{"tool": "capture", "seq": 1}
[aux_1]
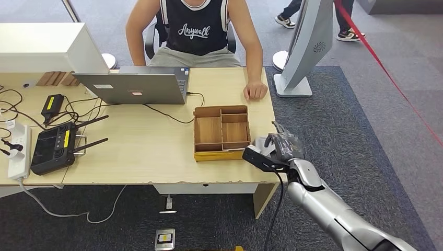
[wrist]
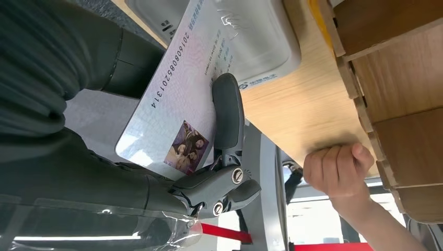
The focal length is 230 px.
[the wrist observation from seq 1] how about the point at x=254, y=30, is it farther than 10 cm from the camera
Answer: Yes.
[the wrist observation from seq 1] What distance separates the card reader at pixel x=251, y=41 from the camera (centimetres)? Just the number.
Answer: 16.4
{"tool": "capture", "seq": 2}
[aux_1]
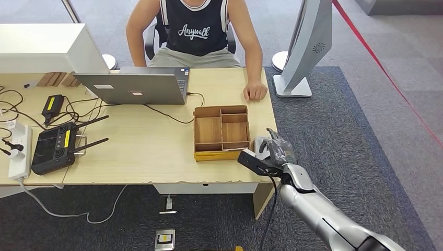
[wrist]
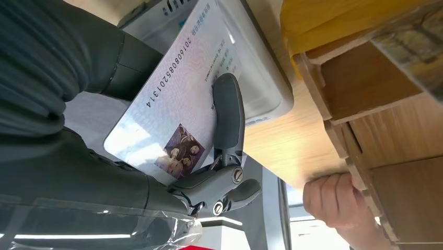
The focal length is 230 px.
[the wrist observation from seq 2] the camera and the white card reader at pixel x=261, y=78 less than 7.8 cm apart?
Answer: No.
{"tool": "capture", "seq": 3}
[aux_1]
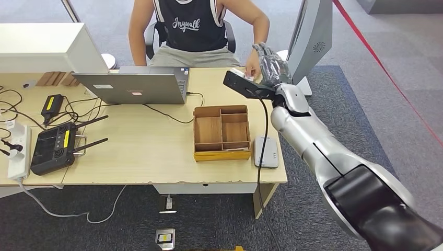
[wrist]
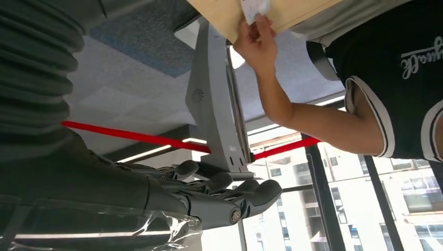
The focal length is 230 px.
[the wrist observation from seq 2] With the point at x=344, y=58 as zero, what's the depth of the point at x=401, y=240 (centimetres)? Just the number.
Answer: 2.3
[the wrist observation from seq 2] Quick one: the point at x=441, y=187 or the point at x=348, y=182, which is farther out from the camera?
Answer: point at x=348, y=182
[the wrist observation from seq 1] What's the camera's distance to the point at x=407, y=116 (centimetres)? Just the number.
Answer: 16.4
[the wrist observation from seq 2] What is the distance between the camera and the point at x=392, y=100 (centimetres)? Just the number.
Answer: 9.0
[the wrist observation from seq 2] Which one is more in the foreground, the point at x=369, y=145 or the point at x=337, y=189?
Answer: point at x=369, y=145
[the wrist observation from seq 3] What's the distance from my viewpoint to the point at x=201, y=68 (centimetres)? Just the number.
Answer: 137.8
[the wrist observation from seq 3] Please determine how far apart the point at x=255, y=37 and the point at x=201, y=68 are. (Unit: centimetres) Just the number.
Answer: 93.3
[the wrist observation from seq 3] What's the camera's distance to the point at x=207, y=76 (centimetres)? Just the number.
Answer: 134.9
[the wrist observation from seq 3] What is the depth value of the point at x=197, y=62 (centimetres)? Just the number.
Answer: 140.0
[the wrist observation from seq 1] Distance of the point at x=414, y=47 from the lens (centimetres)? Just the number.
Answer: 13.6
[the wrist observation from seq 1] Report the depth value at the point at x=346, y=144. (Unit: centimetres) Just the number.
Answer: 36.8
